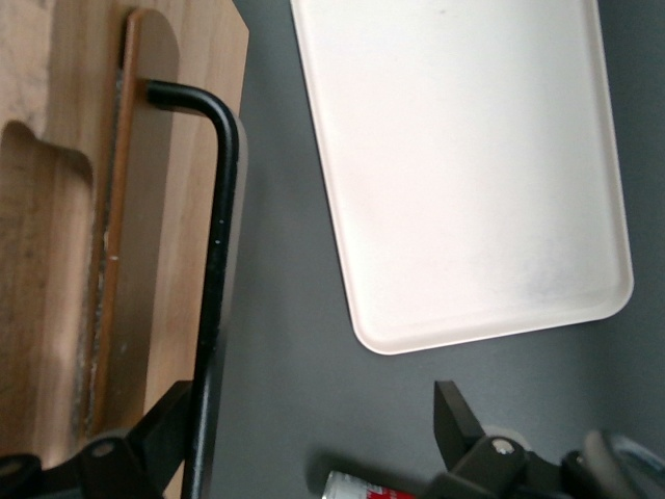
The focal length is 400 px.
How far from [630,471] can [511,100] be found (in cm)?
36.1

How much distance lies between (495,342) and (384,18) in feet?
1.094

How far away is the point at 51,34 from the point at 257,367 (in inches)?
14.42

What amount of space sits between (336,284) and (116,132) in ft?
0.979

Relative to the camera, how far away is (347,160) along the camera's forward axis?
389mm

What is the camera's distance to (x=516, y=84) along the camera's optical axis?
1.229 feet

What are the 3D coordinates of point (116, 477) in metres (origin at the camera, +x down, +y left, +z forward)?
(0.048, 0.046, 0.083)

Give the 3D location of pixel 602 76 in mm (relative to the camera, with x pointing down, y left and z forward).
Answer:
(-161, -246, 368)

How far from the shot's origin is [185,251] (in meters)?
0.186

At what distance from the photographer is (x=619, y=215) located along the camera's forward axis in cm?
37.9

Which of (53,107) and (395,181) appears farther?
(395,181)

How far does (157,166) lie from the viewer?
0.148 m

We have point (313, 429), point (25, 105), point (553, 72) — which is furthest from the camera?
point (313, 429)

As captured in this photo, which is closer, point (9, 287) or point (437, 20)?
point (9, 287)

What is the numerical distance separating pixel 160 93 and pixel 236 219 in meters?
0.049

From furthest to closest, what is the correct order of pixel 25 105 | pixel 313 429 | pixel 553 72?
pixel 313 429 → pixel 553 72 → pixel 25 105

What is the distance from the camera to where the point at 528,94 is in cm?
37.5

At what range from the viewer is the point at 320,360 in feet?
1.358

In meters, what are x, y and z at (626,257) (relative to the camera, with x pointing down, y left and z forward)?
(0.007, -0.278, 0.382)

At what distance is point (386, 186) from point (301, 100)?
0.383ft

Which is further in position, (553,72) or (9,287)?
(553,72)

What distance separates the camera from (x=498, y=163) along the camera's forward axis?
0.383m

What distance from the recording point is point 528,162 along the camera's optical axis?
15.02 inches
